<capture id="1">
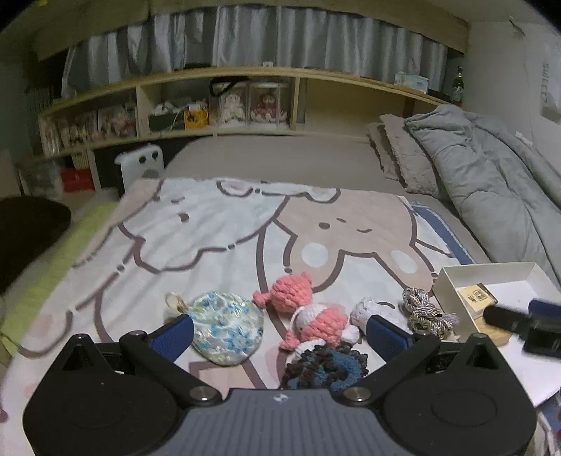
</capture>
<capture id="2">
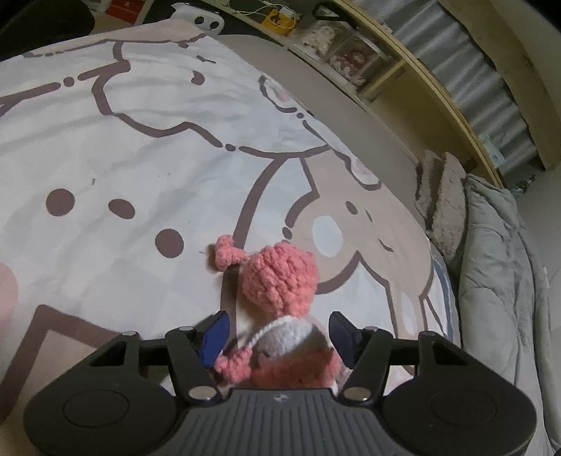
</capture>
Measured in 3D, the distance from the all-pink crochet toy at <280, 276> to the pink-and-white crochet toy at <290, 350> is 1.7 in.
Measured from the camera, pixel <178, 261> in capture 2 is 6.3 in away.
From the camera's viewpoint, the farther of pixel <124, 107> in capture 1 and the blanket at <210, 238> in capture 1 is pixel <124, 107> in capture 1.
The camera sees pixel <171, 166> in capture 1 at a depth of 28.9 in.
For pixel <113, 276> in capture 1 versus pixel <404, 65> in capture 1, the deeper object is pixel <404, 65> in capture 1.
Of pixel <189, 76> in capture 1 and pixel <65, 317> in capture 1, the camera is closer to pixel <65, 317> in capture 1.
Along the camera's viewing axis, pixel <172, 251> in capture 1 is 16.1 in out.
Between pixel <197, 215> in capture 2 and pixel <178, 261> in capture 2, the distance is 1.7 in.
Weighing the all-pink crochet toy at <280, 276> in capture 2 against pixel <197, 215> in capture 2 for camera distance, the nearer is the all-pink crochet toy at <280, 276> in capture 2.
